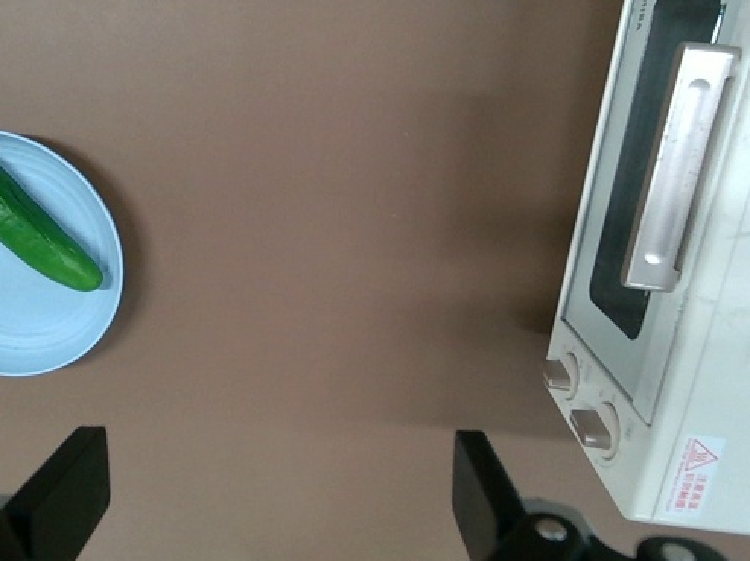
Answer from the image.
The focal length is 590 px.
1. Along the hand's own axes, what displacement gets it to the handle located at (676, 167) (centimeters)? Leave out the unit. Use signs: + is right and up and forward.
[19.3, 6.5, 16.5]
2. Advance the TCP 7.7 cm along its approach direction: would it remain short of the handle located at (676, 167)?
Yes
